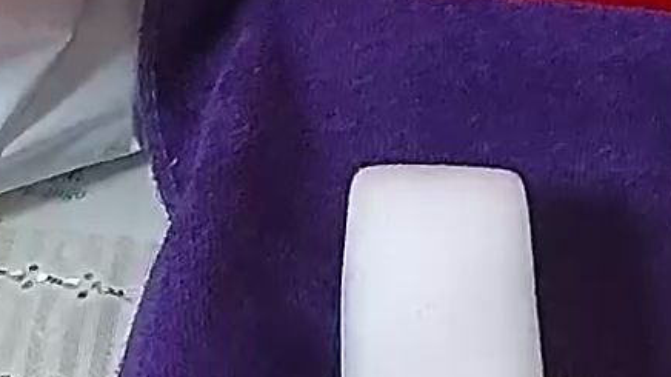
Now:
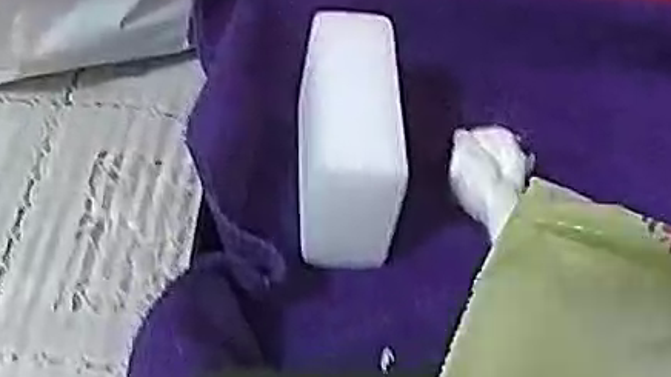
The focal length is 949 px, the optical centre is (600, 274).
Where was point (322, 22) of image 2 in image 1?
[365, 196]
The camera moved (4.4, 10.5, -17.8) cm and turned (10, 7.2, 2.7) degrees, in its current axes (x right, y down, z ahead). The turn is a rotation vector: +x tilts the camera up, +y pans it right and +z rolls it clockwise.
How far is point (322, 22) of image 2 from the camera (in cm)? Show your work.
In image 1: (365, 196)
Lens distortion: too large to triangulate
Depth by eye ≈ 32.0 cm
